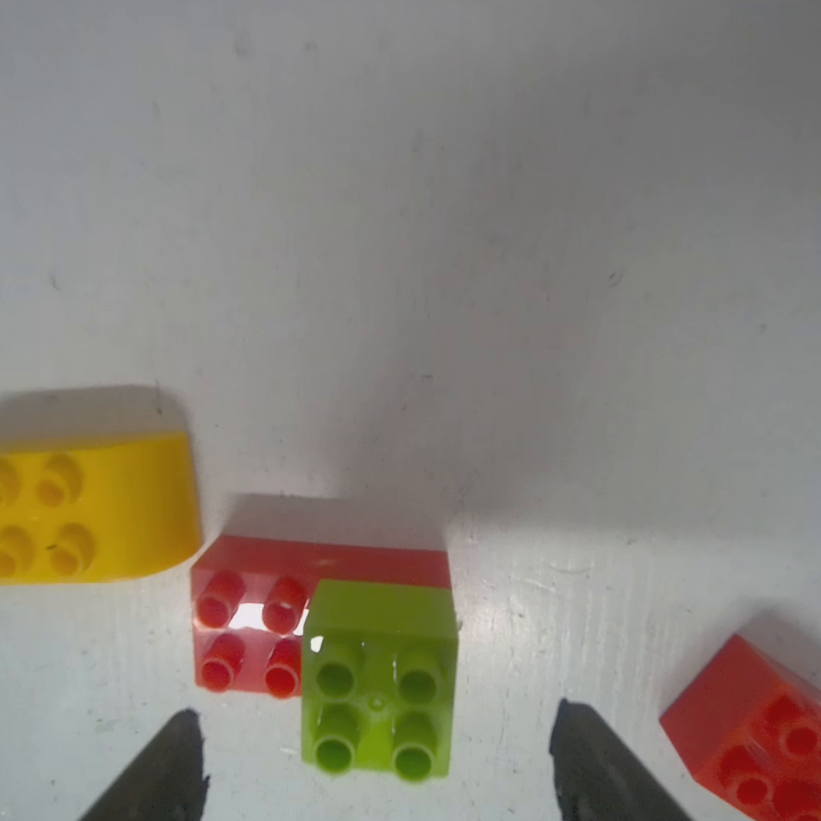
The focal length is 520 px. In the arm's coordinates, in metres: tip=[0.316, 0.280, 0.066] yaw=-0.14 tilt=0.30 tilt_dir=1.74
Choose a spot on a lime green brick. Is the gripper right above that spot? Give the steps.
Lime green brick: at (379, 679)
Spot straight below the gripper: (365, 683)
Gap right in the image ≈ 0.003 m
Gap up in the image ≈ 0.000 m
Image right, in the arm's axes = (cos(yaw), sin(yaw)) = (cos(-0.14), sin(-0.14)) = (0.990, -0.140)
Image up, in the arm's axes = (-sin(yaw), cos(yaw)) = (0.140, 0.990)
Move = gap right × image right + gap up × image up = 0.003 × (0.990, -0.140) + 0.000 × (0.140, 0.990) = (0.003, 0.000) m
Goal = tip + move = (0.316, 0.280) + (0.003, 0.000) = (0.319, 0.280) m
Distance to move = √(0.003² + 0.000²) = 0.003 m
Lined up (within 0.02 m)? 0.003 < 0.02, so yes
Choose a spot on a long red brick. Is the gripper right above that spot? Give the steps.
Long red brick: at (252, 626)
Spot straight below the gripper: (365, 683)
Gap right in the image ≈ -0.028 m
Gap up in the image ≈ 0.000 m
Image right, in the arm's axes = (cos(yaw), sin(yaw)) = (cos(-0.14), sin(-0.14)) = (0.990, -0.140)
Image up, in the arm's axes = (-sin(yaw), cos(yaw)) = (0.140, 0.990)
Move = gap right × image right + gap up × image up = -0.028 × (0.990, -0.140) + 0.000 × (0.140, 0.990) = (-0.028, 0.004) m
Goal = tip + move = (0.316, 0.280) + (-0.028, 0.004) = (0.288, 0.284) m
Distance to move = √((-0.028)² + 0.004²) = 0.028 m
Lined up (within 0.02 m)? 0.028 ≥ 0.02, so no
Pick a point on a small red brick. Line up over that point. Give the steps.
Small red brick: at (771, 755)
Spot straight below the gripper: (365, 683)
Gap right in the image ≈ 0.098 m
Gap up in the image ≈ -0.028 m
Image right, in the arm's axes = (cos(yaw), sin(yaw)) = (cos(-0.14), sin(-0.14)) = (0.990, -0.140)
Image up, in the arm's axes = (-sin(yaw), cos(yaw)) = (0.140, 0.990)
Move = gap right × image right + gap up × image up = 0.098 × (0.990, -0.140) + (-0.028) × (0.140, 0.990) = (0.093, -0.041) m
Goal = tip + move = (0.316, 0.280) + (0.093, -0.041) = (0.409, 0.239) m
Distance to move = √(0.093² + (-0.041)²) = 0.102 m
Already lined up (within 0.02 m)? 0.102 ≥ 0.02, so no
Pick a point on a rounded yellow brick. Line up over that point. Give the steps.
Rounded yellow brick: at (72, 507)
Spot straight below the gripper: (365, 683)
Gap right in the image ≈ -0.072 m
Gap up in the image ≈ 0.027 m
Image right, in the arm's axes = (cos(yaw), sin(yaw)) = (cos(-0.14), sin(-0.14)) = (0.990, -0.140)
Image up, in the arm's axes = (-sin(yaw), cos(yaw)) = (0.140, 0.990)
Move = gap right × image right + gap up × image up = -0.072 × (0.990, -0.140) + 0.027 × (0.140, 0.990) = (-0.067, 0.037) m
Goal = tip + move = (0.316, 0.280) + (-0.067, 0.037) = (0.249, 0.317) m
Distance to move = √((-0.067)² + 0.037²) = 0.077 m
Already lined up (within 0.02 m)? 0.077 ≥ 0.02, so no
